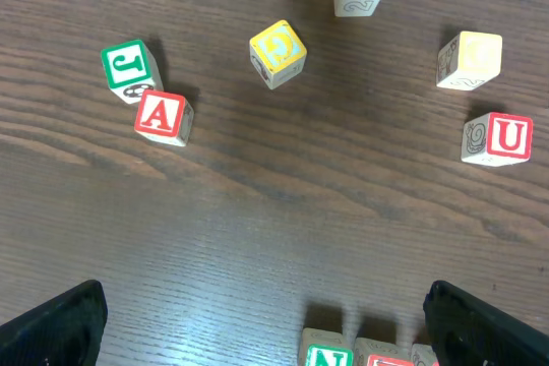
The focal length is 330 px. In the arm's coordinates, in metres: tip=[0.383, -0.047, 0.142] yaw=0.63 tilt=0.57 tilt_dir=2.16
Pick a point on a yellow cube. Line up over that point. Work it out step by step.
Yellow cube: at (471, 55)
Going straight down, the gripper lands at: (256, 251)
Offset right in the picture ≈ 0.147 m
Offset up in the picture ≈ 0.138 m
Picture right, in the arm's axes = (cos(yaw), sin(yaw)) = (cos(0.63), sin(0.63)) = (0.808, 0.589)
Picture up, in the arm's axes = (-sin(yaw), cos(yaw)) = (-0.589, 0.808)
Move = offset right × picture right + offset up × picture up = 0.147 × (0.808, 0.589) + 0.138 × (-0.589, 0.808) = (0.037, 0.198) m
Goal = tip + move = (0.383, -0.047) + (0.037, 0.198) = (0.420, 0.151) m
Length of the move = √(0.037² + 0.198²) = 0.201 m
Lined up before the move (within 0.02 m)? 0.201 ≥ 0.02, so no
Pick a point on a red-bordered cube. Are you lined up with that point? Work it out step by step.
Red-bordered cube: at (166, 113)
Going straight down, the gripper lands at: (256, 251)
Offset right in the picture ≈ -0.062 m
Offset up in the picture ≈ 0.095 m
Picture right, in the arm's axes = (cos(yaw), sin(yaw)) = (cos(0.63), sin(0.63)) = (0.808, 0.589)
Picture up, in the arm's axes = (-sin(yaw), cos(yaw)) = (-0.589, 0.808)
Move = offset right × picture right + offset up × picture up = -0.062 × (0.808, 0.589) + 0.095 × (-0.589, 0.808) = (-0.106, 0.040) m
Goal = tip + move = (0.383, -0.047) + (-0.106, 0.040) = (0.277, -0.007) m
Length of the move = √((-0.106)² + 0.040²) = 0.113 m
Lined up (within 0.02 m)? 0.113 ≥ 0.02, so no
